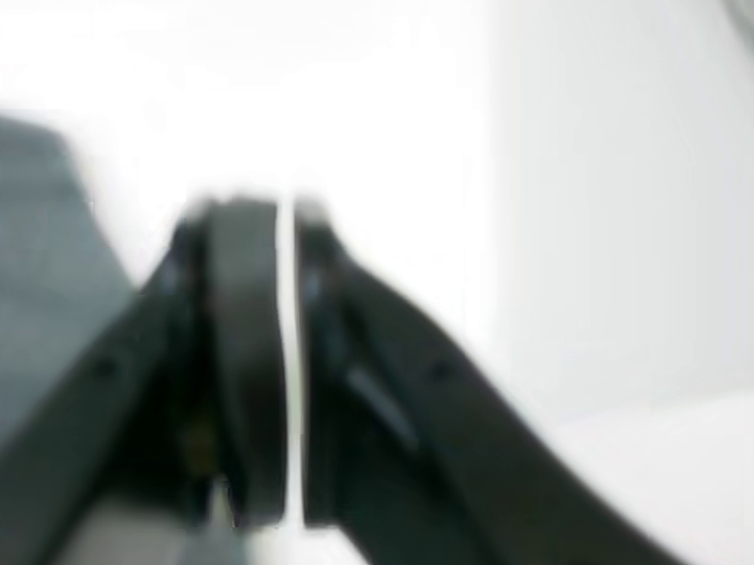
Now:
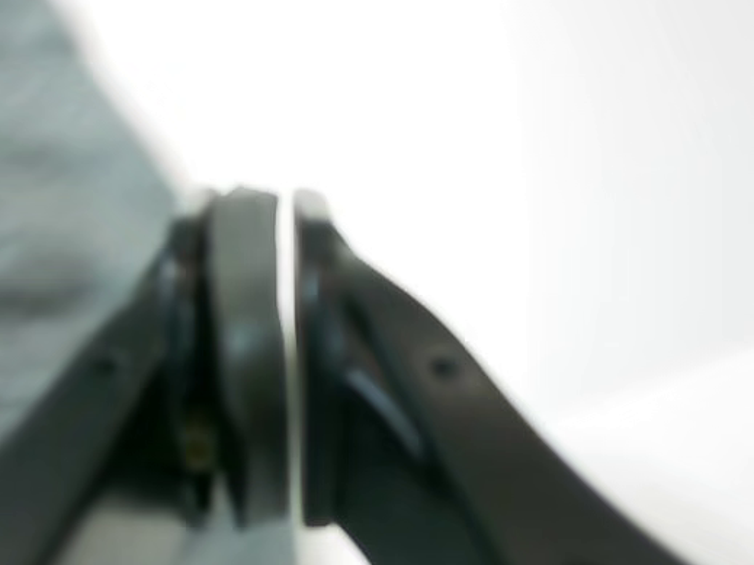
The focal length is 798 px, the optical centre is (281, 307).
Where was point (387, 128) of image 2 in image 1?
[429, 178]
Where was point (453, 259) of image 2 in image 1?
[468, 293]
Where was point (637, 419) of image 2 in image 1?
[590, 443]
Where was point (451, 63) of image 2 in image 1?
[485, 134]
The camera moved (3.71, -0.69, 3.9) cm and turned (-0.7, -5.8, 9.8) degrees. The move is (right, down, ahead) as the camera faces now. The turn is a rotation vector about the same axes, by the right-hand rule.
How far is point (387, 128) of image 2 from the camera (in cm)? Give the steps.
In image 1: (429, 178)
Lens distortion: small
Without the rotation = (429, 178) rotated by (0.7, 5.8, -9.8) degrees = (489, 134)
Shift in x = 489 - 387 = 102 px
Pixels from centre = 489 - 281 = 208 px
Depth = (focal length * move right - pixels from centre * move ahead) / shift = (798 * 3.71 - 208 * 3.9) / 102 = (2960.58 - 811.2) / 102 = 2149.38 / 102 = 21.1 cm
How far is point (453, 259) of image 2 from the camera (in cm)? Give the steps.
In image 1: (468, 293)
Lens distortion: small
Without the rotation = (468, 293) rotated by (0.7, 5.8, -9.8) degrees = (549, 243)
Shift in x = 549 - 453 = 96 px
Pixels from centre = 549 - 281 = 268 px
Depth = (focal length * move right - pixels from centre * move ahead) / shift = (798 * 3.71 - 268 * 3.9) / 96 = (2960.58 - 1045.2) / 96 = 1915.38 / 96 = 20.0 cm
